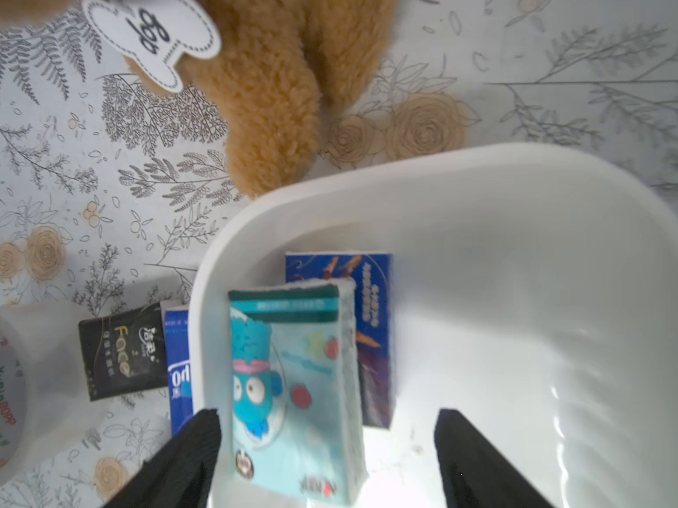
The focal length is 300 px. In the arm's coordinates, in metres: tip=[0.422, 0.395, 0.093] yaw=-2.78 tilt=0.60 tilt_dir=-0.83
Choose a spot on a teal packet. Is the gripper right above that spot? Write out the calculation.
Teal packet: at (297, 432)
Spot straight below the gripper: (336, 413)
Error right in the picture ≈ -0.015 m
Error up in the picture ≈ -0.007 m
Picture right, in the arm's axes = (cos(yaw), sin(yaw)) = (cos(-2.78), sin(-2.78)) = (-0.935, -0.354)
Picture up, in the arm's axes = (-sin(yaw), cos(yaw)) = (0.354, -0.935)
Move = error right × picture right + error up × picture up = -0.015 × (-0.935, -0.354) + (-0.007) × (0.354, -0.935) = (0.012, 0.012) m
Goal = tip + move = (0.422, 0.395) + (0.012, 0.012) = (0.434, 0.407) m
Length of the move = √(0.012² + 0.012²) = 0.017 m
Lined up (within 0.02 m)? 0.017 < 0.02, so yes
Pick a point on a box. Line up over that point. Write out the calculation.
Box: at (367, 267)
Spot straight below the gripper: (336, 413)
Error right in the picture ≈ 0.009 m
Error up in the picture ≈ 0.050 m
Picture right, in the arm's axes = (cos(yaw), sin(yaw)) = (cos(-2.78), sin(-2.78)) = (-0.935, -0.354)
Picture up, in the arm's axes = (-sin(yaw), cos(yaw)) = (0.354, -0.935)
Move = error right × picture right + error up × picture up = 0.009 × (-0.935, -0.354) + 0.050 × (0.354, -0.935) = (0.009, -0.050) m
Goal = tip + move = (0.422, 0.395) + (0.009, -0.050) = (0.431, 0.345) m
Length of the move = √(0.009² + (-0.050)²) = 0.051 m
Lined up already (within 0.02 m)? 0.051 ≥ 0.02, so no
